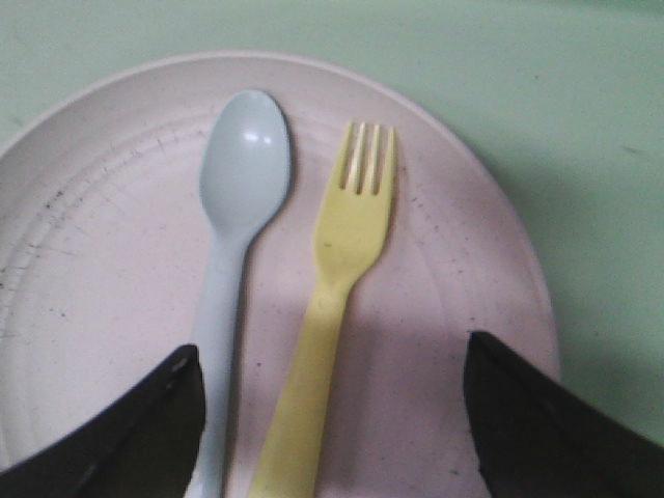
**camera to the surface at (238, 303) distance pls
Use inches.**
About 6.9 in.

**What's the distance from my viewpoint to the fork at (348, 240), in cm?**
About 18.0 cm.

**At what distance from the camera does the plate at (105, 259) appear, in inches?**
About 7.3 in.

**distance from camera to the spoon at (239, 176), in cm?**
About 18.1 cm.

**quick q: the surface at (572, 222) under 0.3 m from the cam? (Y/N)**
Y.

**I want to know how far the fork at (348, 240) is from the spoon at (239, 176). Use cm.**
About 4.5 cm.

